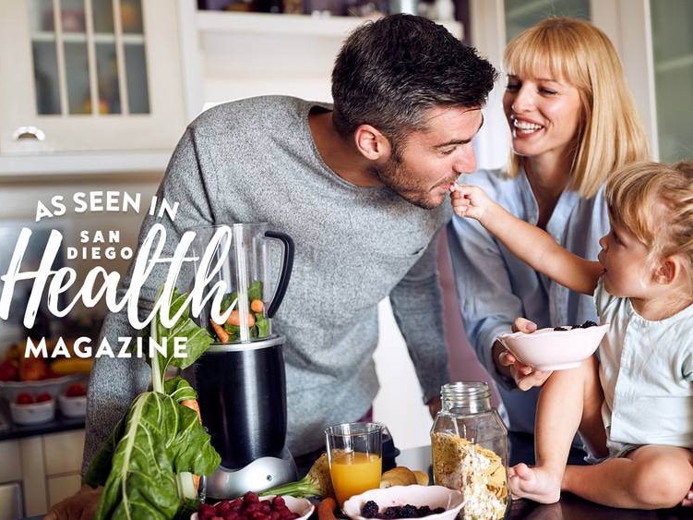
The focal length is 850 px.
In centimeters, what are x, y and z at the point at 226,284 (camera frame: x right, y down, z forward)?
(-18, 4, 127)

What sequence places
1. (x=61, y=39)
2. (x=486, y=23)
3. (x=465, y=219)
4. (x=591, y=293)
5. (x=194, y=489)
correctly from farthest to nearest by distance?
1. (x=486, y=23)
2. (x=61, y=39)
3. (x=465, y=219)
4. (x=591, y=293)
5. (x=194, y=489)

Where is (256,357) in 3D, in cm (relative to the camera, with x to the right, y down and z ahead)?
(-13, 14, 122)

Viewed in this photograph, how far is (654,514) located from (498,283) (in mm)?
690

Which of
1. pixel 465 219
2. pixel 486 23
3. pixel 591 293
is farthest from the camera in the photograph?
pixel 486 23

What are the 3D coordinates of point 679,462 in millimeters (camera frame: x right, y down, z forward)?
(438, 266, 1103)

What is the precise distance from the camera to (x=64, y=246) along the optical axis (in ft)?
9.77

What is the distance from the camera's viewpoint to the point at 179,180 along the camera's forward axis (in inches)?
61.4

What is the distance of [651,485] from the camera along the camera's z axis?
107 cm

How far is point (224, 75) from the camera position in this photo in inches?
119

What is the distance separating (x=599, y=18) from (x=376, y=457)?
1.81 metres

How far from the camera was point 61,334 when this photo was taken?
2.91 meters

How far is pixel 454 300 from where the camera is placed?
341 cm

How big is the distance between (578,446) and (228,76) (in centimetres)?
201

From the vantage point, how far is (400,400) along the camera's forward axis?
10.3ft

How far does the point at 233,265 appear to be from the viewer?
4.19 ft

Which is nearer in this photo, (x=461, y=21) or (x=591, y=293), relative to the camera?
(x=591, y=293)

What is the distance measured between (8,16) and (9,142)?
368 mm

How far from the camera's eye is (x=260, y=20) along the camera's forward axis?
9.02ft

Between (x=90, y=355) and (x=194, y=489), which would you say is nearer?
(x=194, y=489)

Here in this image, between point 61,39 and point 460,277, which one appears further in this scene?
point 61,39

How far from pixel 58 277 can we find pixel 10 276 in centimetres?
36

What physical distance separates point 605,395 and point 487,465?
27cm
